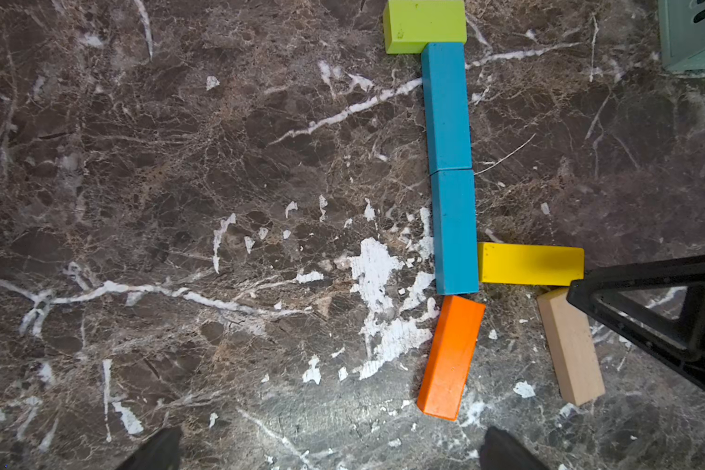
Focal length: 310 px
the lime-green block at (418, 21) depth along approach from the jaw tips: 22.6 cm.
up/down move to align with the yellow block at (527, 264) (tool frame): Down: 2.2 cm.
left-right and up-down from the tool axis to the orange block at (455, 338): Right: 9.8 cm; down: 7.0 cm.
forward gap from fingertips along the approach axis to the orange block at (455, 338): 13.7 cm.
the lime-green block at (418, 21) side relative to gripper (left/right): Right.
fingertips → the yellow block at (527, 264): 22.7 cm.
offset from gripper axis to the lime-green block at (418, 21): Right: 6.5 cm; up: 13.8 cm.
